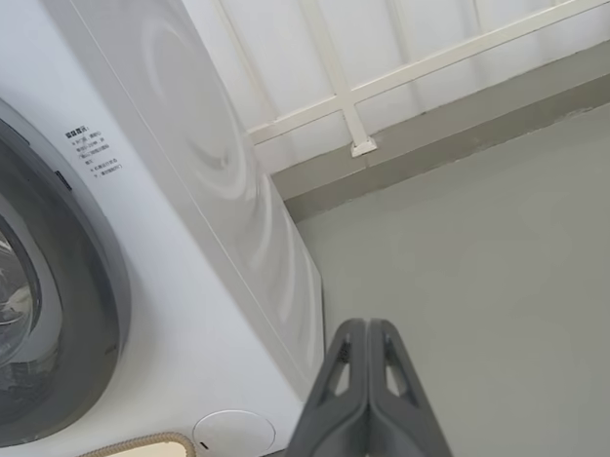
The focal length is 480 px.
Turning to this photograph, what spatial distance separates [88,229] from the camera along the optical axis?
433mm

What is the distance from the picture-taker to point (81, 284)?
45.3cm

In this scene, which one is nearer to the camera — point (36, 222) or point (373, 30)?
point (36, 222)

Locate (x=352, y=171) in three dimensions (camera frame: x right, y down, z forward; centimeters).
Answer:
(11.8, -13.8, 117.9)

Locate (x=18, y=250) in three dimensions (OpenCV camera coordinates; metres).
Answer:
(-0.257, 0.021, 0.450)

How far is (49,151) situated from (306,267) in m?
0.457

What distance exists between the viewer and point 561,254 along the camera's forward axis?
2.381 ft

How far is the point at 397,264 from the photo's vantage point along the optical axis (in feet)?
2.966

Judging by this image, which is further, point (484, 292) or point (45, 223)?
point (484, 292)

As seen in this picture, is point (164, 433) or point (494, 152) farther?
point (494, 152)

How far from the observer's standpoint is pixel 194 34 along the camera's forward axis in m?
0.695

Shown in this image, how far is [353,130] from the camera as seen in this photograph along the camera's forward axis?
3.896ft

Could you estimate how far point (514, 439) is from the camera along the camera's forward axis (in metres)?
0.509

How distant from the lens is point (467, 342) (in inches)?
26.10

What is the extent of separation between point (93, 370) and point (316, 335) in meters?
0.314

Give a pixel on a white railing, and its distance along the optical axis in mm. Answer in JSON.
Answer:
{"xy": [511, 27], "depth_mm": 1112}

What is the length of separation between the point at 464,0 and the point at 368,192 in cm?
51.1

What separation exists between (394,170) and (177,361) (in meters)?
0.790
